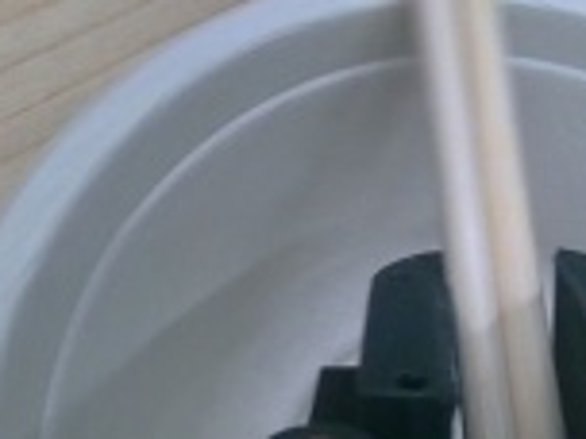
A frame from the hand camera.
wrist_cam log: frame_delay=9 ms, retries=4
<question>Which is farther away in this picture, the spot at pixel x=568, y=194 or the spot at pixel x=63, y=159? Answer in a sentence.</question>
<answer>The spot at pixel x=568, y=194 lies farther out.</answer>
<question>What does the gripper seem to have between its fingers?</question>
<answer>It seems to have a pair of thin, pale wooden sticks, like chopsticks, between its black fingers.</answer>
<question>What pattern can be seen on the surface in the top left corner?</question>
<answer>It has a light wood look with thin, darker lines running diagonally.</answer>
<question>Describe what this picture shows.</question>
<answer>A blurry close-up looks down on a round, pale grey bowl-like container on a wooden surface, with two light wooden sticks and black gripper parts in front of it.</answer>
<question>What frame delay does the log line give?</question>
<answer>The log line gives a frame delay of 9 ms.</answer>
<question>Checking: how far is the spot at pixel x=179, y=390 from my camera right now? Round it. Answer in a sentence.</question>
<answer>The spot at pixel x=179, y=390 sits about 12 centimeters away.</answer>
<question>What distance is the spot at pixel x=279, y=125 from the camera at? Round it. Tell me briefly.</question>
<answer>Looks like 12 centimeters.</answer>
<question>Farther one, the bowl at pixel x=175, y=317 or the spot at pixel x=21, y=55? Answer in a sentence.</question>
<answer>I think the spot at pixel x=21, y=55.</answer>
